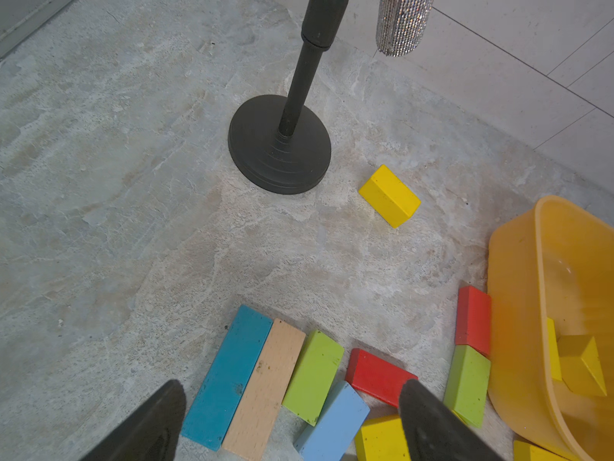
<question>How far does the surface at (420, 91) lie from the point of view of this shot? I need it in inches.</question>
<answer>15.7 inches.</answer>
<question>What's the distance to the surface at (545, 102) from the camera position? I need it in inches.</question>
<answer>16.0 inches.</answer>
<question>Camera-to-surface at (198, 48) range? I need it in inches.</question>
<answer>11.6 inches.</answer>
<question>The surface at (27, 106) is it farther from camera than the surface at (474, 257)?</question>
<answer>No.</answer>
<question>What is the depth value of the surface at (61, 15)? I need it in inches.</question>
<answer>10.0 inches.</answer>
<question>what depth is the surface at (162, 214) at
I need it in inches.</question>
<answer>8.5 inches.</answer>
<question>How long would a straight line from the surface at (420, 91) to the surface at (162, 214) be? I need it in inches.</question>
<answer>15.2 inches.</answer>
